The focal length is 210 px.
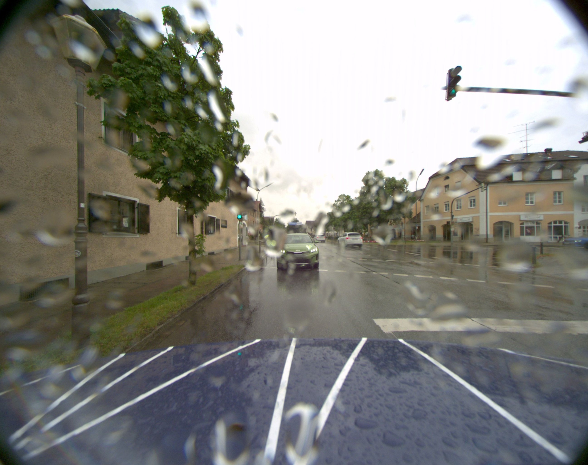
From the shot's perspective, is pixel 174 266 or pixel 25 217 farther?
pixel 174 266

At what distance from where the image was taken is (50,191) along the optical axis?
5.06 meters

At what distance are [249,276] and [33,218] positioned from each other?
5.76 metres

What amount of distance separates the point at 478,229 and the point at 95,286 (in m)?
38.5

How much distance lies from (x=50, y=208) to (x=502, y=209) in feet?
132

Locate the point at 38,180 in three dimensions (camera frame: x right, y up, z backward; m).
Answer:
(-6.02, 1.28, -4.85)

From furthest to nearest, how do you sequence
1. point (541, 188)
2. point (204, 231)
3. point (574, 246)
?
point (541, 188) → point (574, 246) → point (204, 231)

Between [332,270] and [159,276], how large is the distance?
6.71 meters

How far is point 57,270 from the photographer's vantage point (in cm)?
522

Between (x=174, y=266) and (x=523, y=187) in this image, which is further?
(x=523, y=187)

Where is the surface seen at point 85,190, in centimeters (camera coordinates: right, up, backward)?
(-597, 126, -588)

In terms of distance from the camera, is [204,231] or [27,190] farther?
[204,231]

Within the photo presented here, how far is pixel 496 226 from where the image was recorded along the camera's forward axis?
33.6 m

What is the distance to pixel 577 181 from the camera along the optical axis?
25.9m

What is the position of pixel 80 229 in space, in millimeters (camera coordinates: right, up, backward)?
(-5969, 151, -5751)

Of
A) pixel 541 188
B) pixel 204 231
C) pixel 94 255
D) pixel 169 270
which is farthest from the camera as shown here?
pixel 541 188

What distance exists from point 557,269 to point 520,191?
86.5 feet

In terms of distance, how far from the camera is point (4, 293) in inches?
168

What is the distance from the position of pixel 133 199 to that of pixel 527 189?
41055 millimetres

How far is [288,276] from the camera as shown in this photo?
8.05 meters

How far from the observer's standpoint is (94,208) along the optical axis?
6051mm

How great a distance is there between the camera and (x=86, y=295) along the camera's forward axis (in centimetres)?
550

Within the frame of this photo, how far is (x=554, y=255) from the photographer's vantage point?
13535 mm
